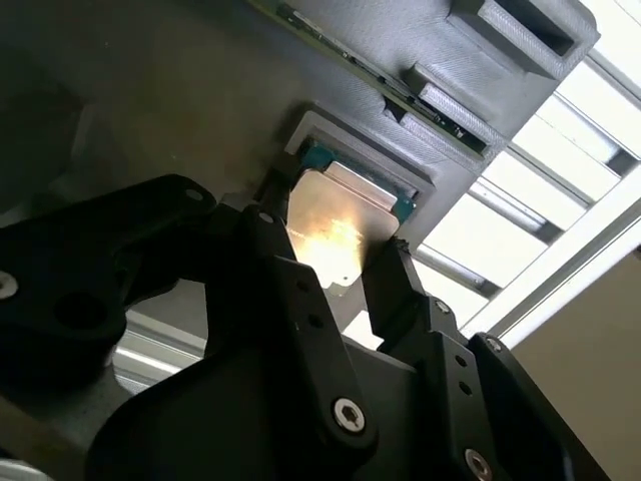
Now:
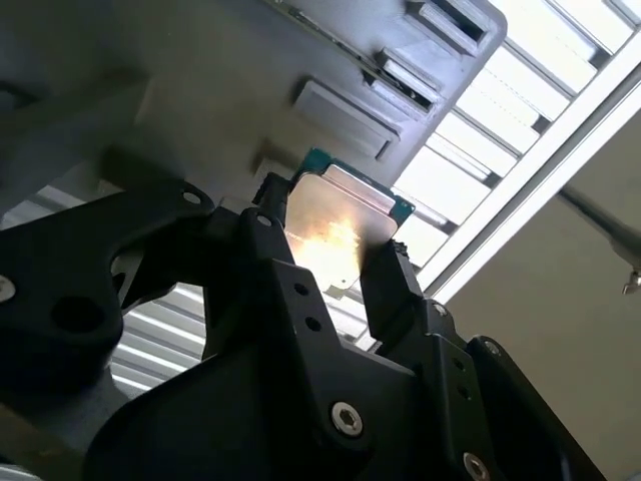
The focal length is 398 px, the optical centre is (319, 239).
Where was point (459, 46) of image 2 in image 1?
[531, 62]
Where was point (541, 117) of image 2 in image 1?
[622, 152]
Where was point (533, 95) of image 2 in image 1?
[617, 126]
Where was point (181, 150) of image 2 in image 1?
hidden
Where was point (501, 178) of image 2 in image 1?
[562, 231]
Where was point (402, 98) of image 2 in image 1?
[442, 137]
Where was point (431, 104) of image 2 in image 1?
[485, 147]
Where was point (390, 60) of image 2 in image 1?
[428, 84]
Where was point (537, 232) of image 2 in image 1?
hidden
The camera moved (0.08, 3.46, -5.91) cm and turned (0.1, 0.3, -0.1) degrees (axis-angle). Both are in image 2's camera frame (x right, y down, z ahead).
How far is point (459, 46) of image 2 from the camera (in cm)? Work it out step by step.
Match in image 1: (531, 62)
Lens distortion: small
Corrected for the turn = (531, 62) rotated by (-0.1, -0.3, 0.1) degrees = (528, 64)
Shift in x = 528 - 459 = 69 px
Pixels from centre = 528 - 319 = 209 px
Depth = (focal length * move right - pixels from centre * move ahead) / shift = (398 * 0.08 - 209 * (-5.91)) / 69 = (31.84 - (-1235.19)) / 69 = 1267.03 / 69 = 18.4 cm
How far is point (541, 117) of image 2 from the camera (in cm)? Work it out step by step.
Match in image 1: (622, 152)
Lens distortion: small
Corrected for the turn = (622, 152) rotated by (-0.1, -0.3, 0.1) degrees = (619, 154)
Shift in x = 619 - 541 = 78 px
Pixels from centre = 619 - 319 = 300 px
Depth = (focal length * move right - pixels from centre * move ahead) / shift = (398 * 0.08 - 300 * (-5.91)) / 78 = (31.84 - (-1773)) / 78 = 1804.84 / 78 = 23.1 cm
